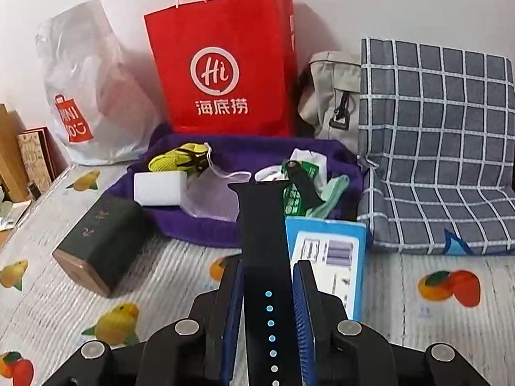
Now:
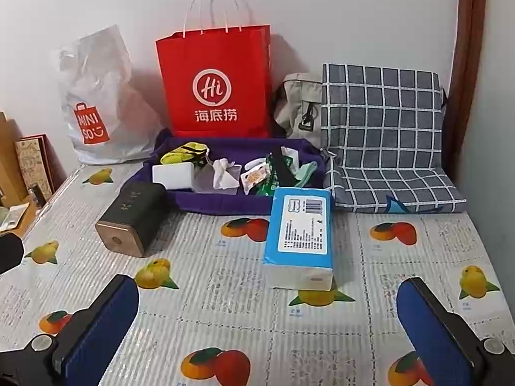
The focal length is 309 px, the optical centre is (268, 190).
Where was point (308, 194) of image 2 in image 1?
[333, 232]
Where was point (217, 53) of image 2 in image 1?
[219, 27]
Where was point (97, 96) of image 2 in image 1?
[75, 86]
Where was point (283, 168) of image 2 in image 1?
[305, 181]
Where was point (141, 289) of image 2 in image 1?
[99, 344]
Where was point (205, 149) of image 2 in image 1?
[206, 150]
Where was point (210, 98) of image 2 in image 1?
[213, 85]
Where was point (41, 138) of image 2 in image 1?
[41, 131]
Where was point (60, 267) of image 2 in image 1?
[24, 296]
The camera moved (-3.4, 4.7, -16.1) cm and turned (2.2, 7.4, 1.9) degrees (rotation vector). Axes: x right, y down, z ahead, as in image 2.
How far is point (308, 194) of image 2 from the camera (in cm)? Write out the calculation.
In image 1: (333, 232)
Lens distortion: small
With the camera's turn undone = (333, 232) rotated by (-2.2, -7.4, -1.9) degrees = (294, 242)
Shift in y = 242 − 194 = 48 px
Pixels from centre = 242 − 190 = 52 px
Depth = (focal length × move down − pixels from centre × move ahead) ÷ shift = (309 × 4.7 − 52 × (-16.1)) ÷ 48 = (1452.3 − (-837.2)) ÷ 48 = 2289.5 ÷ 48 = 47.7 cm
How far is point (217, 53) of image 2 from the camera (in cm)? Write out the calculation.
In image 1: (219, 27)
Lens distortion: too large to triangulate
Estimated depth ≈ 57.9 cm
